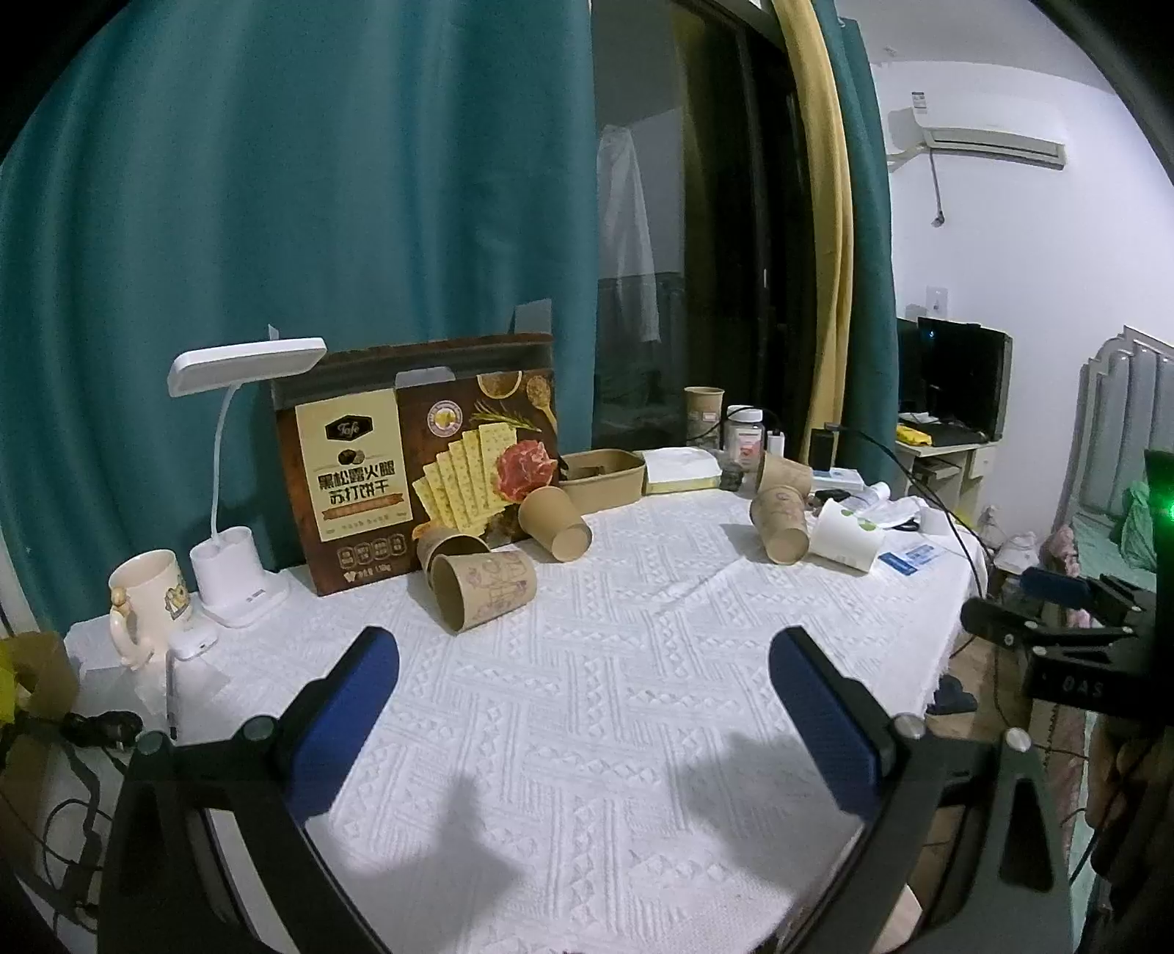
**Question:** In image coordinates, is the cracker box at (419, 463) located right or left of the brown tray at (604, 479)?
**Answer:** Left

**Question:** Is the width of the plain brown cup at (556, 523) over 0.1 meters?
**Answer:** No

**Question:** Which is it in the photo: is the cracker box at (419, 463) to the left or to the right of the white desk lamp?
**Answer:** Right

**Question:** The location of the brown printed cup at (485, 591): how do I move the plain brown cup at (556, 523) there, using the camera's left/right, up/down and forward/back?
**Answer:** Left by 0.057 meters; down by 0.054 meters; back by 0.130 meters

**Question:** To be at the white desk lamp, must the brown tray at (604, 479) go farther from the camera or closer to it?
**Answer:** Closer

